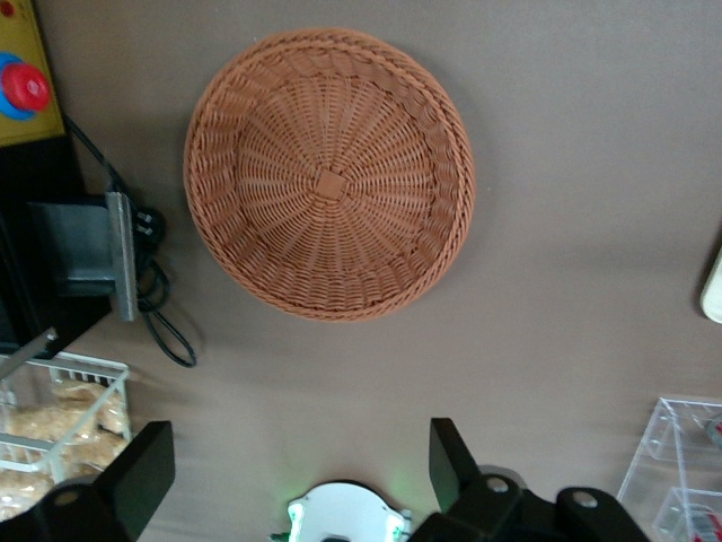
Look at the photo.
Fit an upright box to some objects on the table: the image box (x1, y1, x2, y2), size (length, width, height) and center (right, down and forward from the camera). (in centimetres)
1. round wicker basket: [184, 28, 475, 321], [28.5, 28.2, 5.7], [-3.3, -8.8, 46.3] cm

